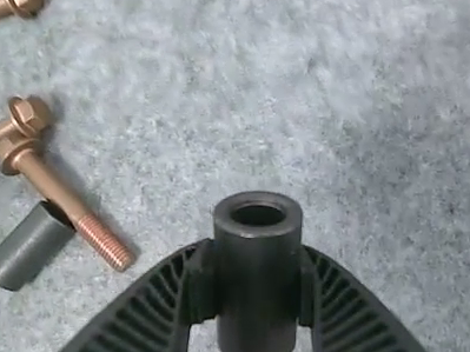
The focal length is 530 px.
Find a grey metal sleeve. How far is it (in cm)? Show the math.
Position in the image: (42, 234)
Endpoints: (11, 232), (46, 265)
Span in pixels = sqrt((46 - 11)**2 + (265 - 232)**2) = 48 px
Physical span ~ 1.9 cm
Depth = focal length * physical span / span in pixels = 530 * 1.9 / 48 = 21.0 cm
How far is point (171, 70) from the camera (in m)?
0.235
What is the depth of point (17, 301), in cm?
22.1
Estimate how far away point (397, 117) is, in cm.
21.6
